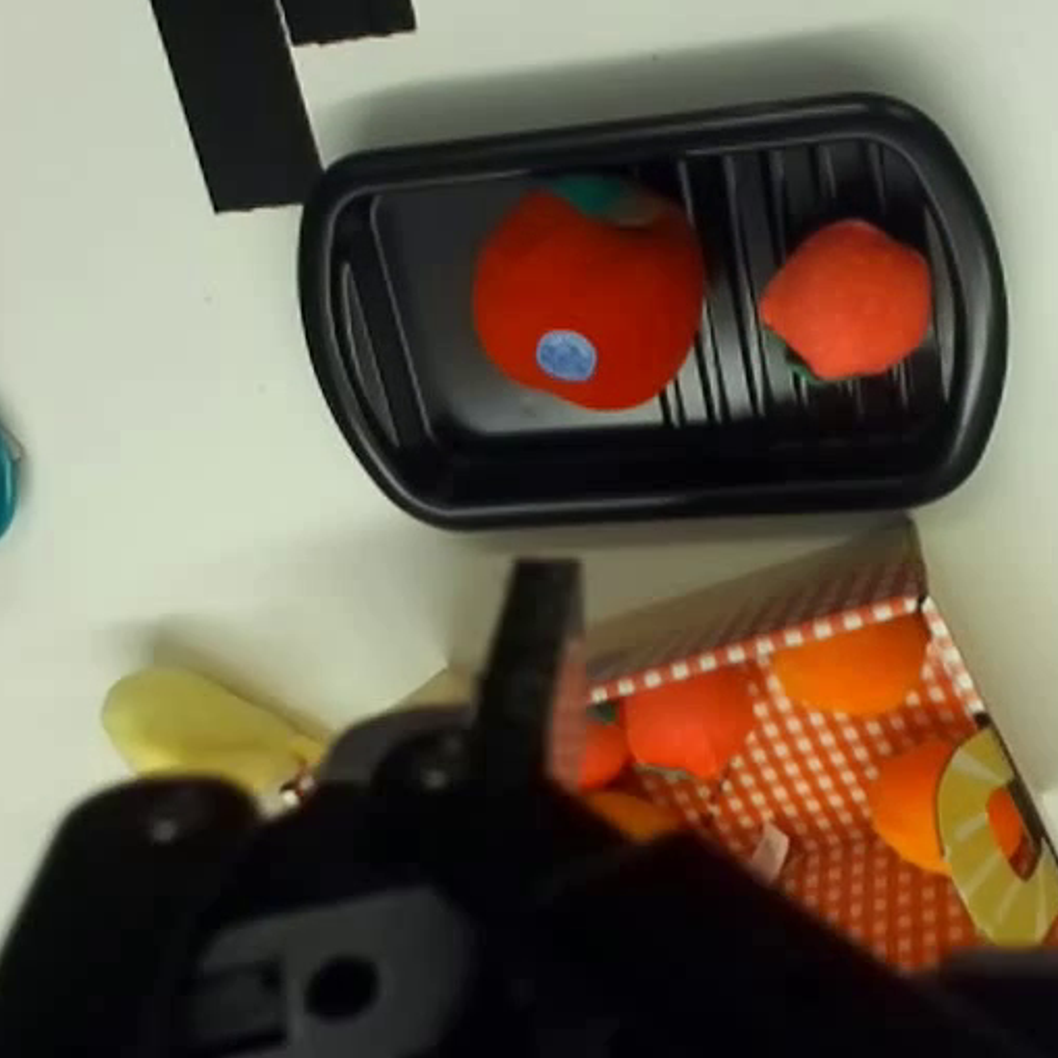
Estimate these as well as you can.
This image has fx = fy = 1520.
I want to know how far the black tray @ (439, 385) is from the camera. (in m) ~0.609 m
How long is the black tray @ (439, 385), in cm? ~26.3 cm
